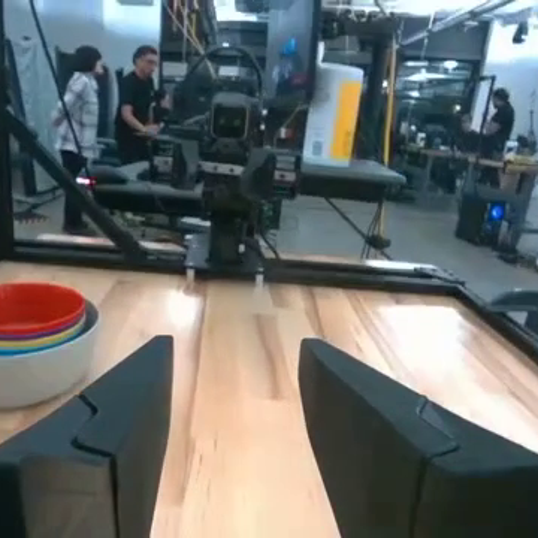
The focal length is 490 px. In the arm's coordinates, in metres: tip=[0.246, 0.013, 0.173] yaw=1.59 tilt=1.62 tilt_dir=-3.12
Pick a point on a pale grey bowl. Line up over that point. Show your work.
Pale grey bowl: pixel (3, 371)
Going straight down, the gripper lands: below the picture
Gap right in the picture ≈ -0.163 m
Gap up in the picture ≈ 0.262 m
Picture right, in the arm's axes = (cos(yaw), sin(yaw)) = (cos(1.59), sin(1.59)) = (-0.019, 1.000)
Picture up, in the arm's axes = (-sin(yaw), cos(yaw)) = (-1.000, -0.019)
Move = gap right × picture right + gap up × picture up = -0.163 × (-0.019, 1.000) + 0.262 × (-1.000, -0.019) = (-0.259, -0.168) m
Goal = tip + move = (0.246, 0.013) + (-0.259, -0.168) = (-0.013, -0.155) m
Distance to move = √((-0.259)² + (-0.168)²) = 0.309 m
Lined up already (within 0.02 m)? 0.309 ≥ 0.02, so no
